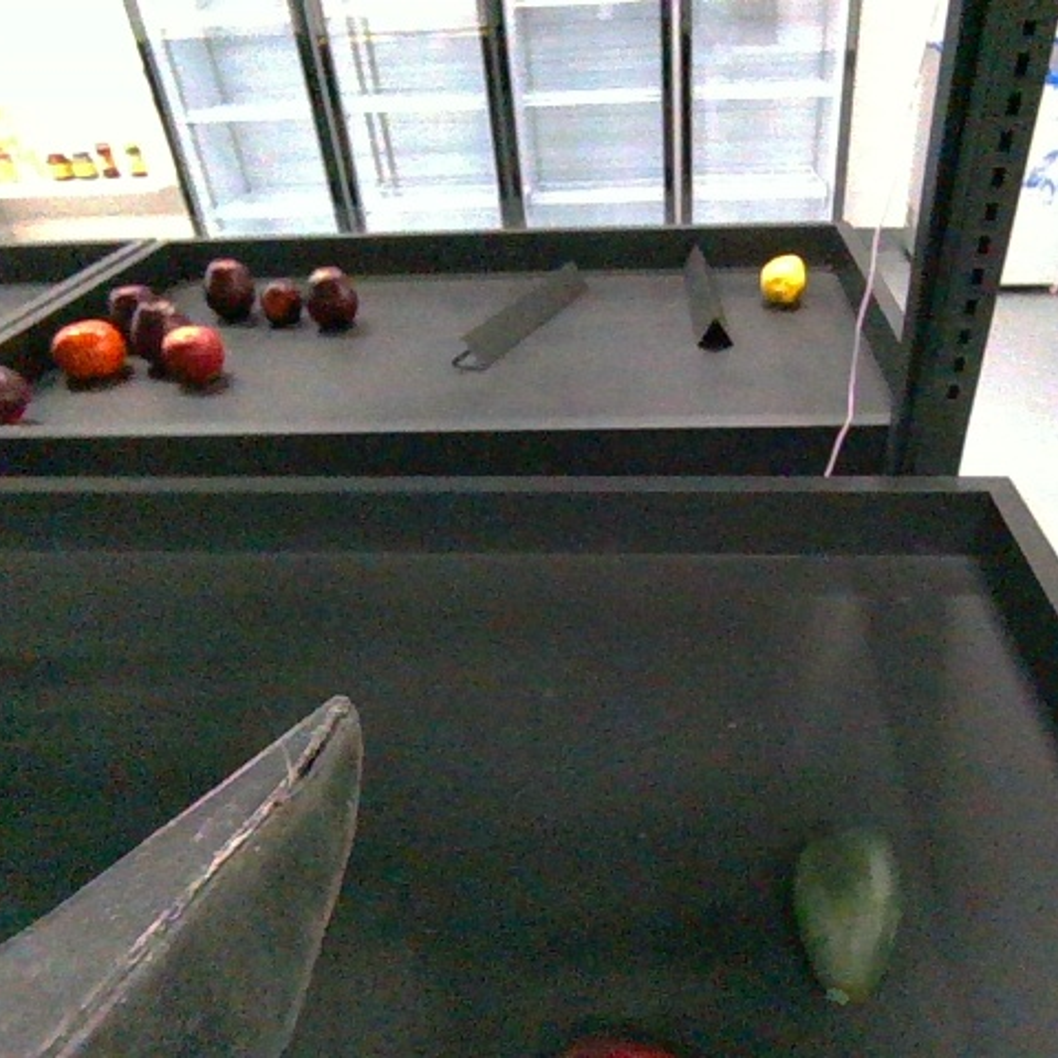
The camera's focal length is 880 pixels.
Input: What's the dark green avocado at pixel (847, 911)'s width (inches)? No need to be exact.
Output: 2
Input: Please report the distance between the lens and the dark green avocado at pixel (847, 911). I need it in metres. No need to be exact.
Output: 0.47
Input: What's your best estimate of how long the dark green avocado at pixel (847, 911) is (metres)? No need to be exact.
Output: 0.09
